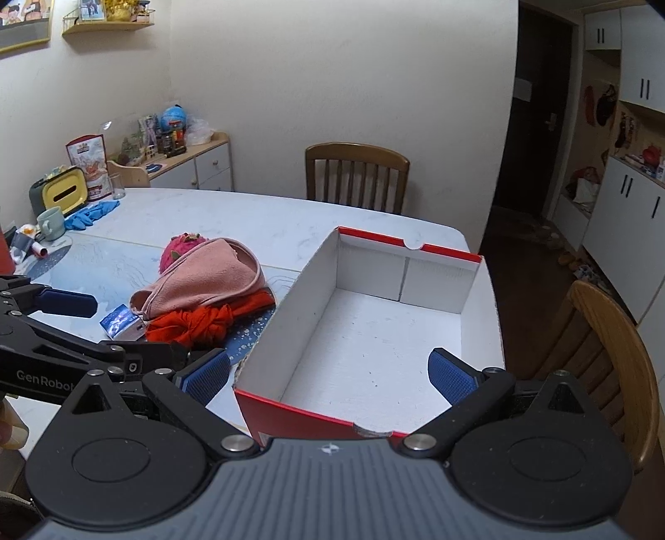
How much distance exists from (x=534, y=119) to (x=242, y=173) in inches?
101.42

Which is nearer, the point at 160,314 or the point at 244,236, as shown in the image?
the point at 160,314

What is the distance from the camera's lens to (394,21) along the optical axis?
0.913 metres

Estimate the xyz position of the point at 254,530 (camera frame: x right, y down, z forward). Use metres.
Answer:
(-0.011, 0.037, 0.033)

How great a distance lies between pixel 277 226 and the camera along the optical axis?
2.130 ft

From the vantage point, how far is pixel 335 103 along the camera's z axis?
46.30 inches

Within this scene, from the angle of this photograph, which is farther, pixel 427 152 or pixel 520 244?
pixel 520 244

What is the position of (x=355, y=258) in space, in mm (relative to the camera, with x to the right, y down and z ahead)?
(36, -24, 433)

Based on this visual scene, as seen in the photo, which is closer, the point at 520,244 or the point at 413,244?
the point at 413,244

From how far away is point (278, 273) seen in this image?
1.682 ft

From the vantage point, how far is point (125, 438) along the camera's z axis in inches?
1.86

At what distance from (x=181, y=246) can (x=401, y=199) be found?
1003 millimetres

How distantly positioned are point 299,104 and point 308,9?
451 mm

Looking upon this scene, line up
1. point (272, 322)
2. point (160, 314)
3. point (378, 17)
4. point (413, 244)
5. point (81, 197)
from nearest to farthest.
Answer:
1. point (272, 322)
2. point (160, 314)
3. point (413, 244)
4. point (81, 197)
5. point (378, 17)

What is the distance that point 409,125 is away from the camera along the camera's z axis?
45.90 inches

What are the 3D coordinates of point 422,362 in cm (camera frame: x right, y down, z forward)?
(11.5, 10.9, 36.8)

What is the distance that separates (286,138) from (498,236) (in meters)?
1.881

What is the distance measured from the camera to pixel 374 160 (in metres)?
1.201

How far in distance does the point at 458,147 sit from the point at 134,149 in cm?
136.0

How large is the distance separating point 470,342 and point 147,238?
0.654 metres

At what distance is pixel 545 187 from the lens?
2440mm

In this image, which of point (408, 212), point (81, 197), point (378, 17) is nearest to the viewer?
point (81, 197)

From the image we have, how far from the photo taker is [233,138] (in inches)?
53.24
